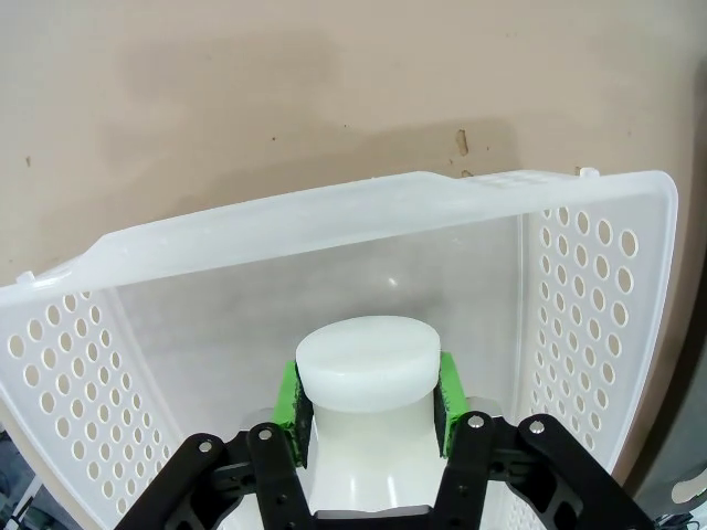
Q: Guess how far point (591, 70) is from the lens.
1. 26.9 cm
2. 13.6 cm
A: 2
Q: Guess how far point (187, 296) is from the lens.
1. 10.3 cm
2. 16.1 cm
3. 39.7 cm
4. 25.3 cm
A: 2
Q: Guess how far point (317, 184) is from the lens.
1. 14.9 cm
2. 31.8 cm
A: 1
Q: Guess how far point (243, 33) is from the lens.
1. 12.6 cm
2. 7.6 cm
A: 1
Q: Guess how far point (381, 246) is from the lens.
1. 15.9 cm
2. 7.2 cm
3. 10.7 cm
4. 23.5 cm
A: 1
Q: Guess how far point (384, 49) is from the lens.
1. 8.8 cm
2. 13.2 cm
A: 2
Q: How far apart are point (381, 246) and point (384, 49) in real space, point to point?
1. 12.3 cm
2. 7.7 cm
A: 2
